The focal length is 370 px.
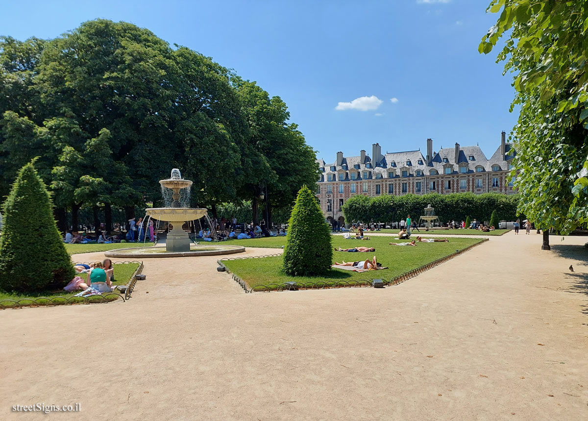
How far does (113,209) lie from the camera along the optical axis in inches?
2117

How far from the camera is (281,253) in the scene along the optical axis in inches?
600

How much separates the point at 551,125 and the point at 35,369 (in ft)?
28.9

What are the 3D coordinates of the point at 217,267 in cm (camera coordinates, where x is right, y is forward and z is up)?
(-227, 1115, -169)

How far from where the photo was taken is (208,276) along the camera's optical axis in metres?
9.93

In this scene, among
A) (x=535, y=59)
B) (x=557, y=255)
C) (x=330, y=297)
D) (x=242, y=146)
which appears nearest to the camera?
(x=535, y=59)

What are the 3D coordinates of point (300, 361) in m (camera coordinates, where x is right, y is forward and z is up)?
(0.07, 4.03, -1.62)

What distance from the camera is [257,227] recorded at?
3091 centimetres

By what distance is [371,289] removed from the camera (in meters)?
8.13

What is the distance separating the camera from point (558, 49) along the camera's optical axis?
13.6 feet

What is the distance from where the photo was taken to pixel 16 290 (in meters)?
7.59

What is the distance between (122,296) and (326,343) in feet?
15.5

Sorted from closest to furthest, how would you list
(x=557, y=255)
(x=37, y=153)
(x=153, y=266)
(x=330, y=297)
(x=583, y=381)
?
(x=583, y=381) → (x=330, y=297) → (x=153, y=266) → (x=557, y=255) → (x=37, y=153)

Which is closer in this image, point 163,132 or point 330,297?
point 330,297

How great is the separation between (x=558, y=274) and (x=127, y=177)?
2293cm

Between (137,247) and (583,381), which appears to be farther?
(137,247)

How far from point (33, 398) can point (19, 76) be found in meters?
29.8

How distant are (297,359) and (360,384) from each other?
2.72 ft

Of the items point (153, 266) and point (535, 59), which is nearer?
point (535, 59)

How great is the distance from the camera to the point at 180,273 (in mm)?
10594

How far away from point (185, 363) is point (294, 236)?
19.4 ft

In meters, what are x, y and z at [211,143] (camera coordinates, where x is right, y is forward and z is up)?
(-5.74, 26.19, 4.70)

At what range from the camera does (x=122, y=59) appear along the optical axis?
2448 centimetres
